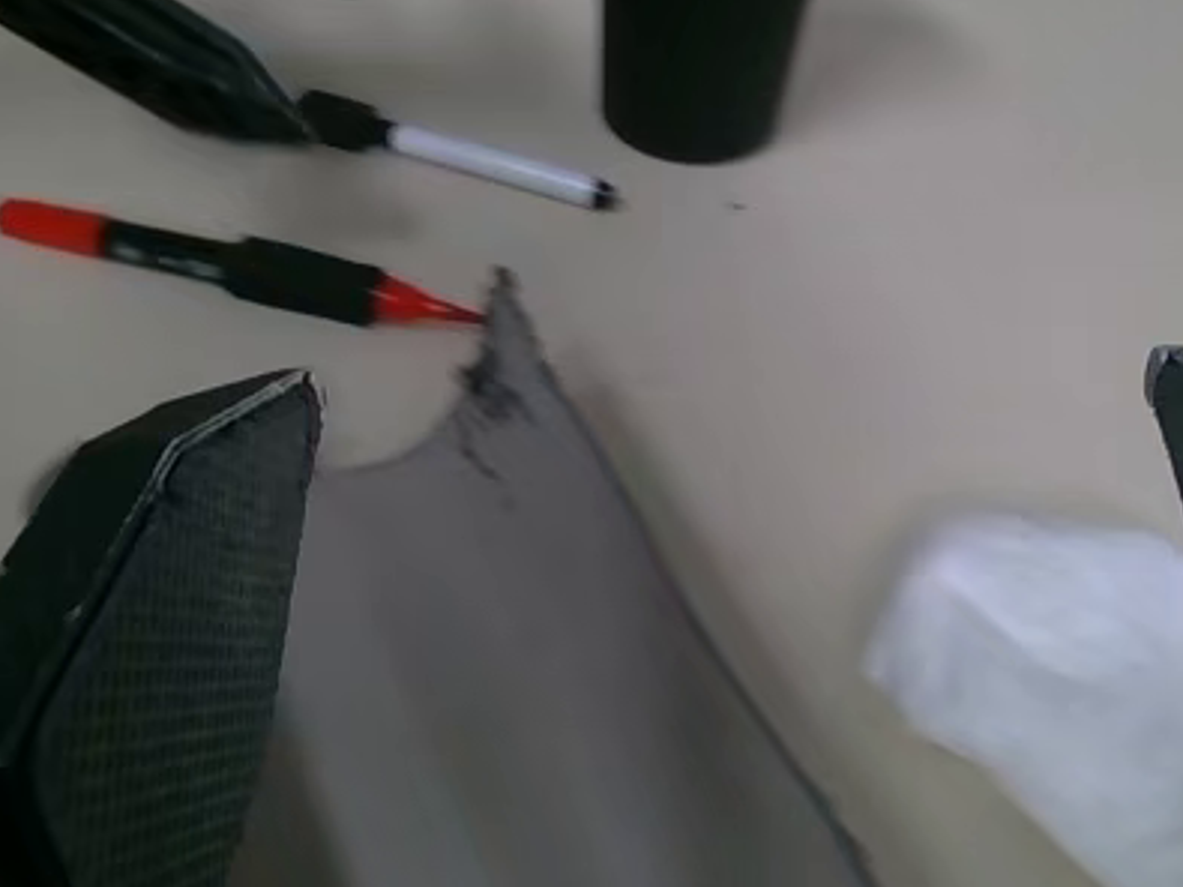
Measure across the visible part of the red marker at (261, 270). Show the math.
Actual size: about 13.2 cm
Opposite edges: (0, 205), (471, 323)
Size in pixels = sqrt((471 - 0)^2 + (323 - 205)^2) = 486 px
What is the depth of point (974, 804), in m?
0.212
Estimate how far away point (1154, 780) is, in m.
0.207
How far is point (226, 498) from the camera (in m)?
0.079
